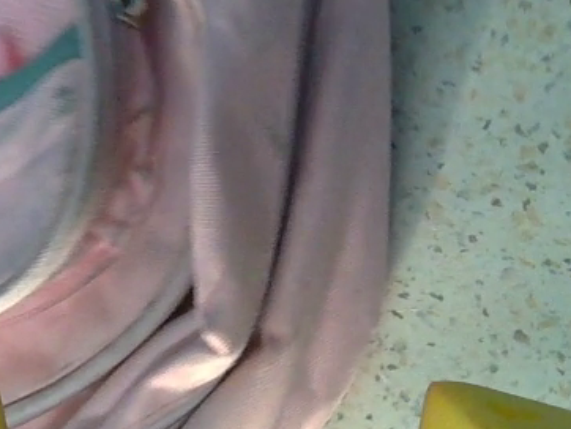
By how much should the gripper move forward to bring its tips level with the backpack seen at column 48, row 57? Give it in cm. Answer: That'd be 8.9 cm.
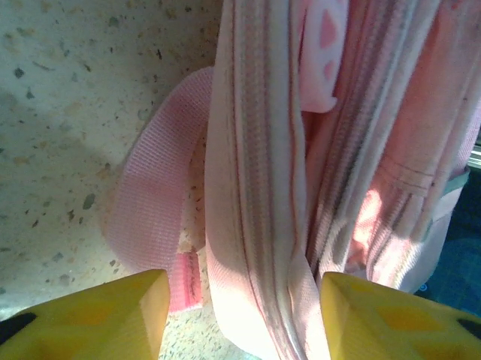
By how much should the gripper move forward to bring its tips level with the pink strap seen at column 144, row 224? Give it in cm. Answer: That'd be 2.7 cm.
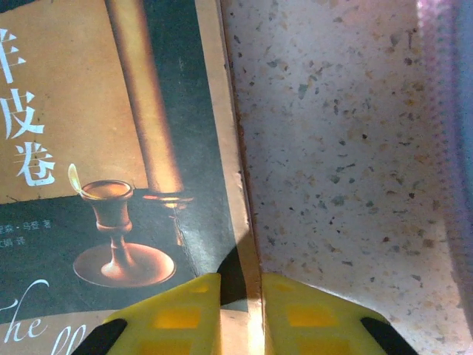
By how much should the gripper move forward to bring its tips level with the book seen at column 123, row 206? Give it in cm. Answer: That'd be 1.3 cm.
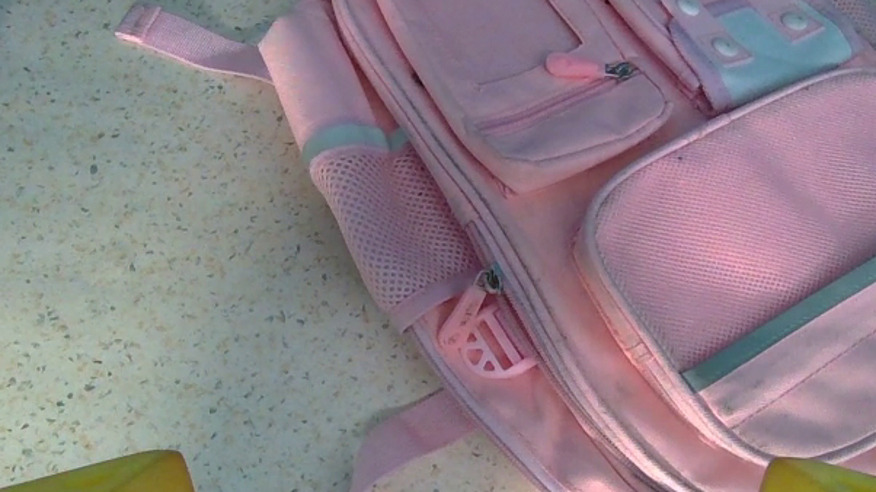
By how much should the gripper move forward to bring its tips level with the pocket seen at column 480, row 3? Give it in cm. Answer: That'd be 26.6 cm.
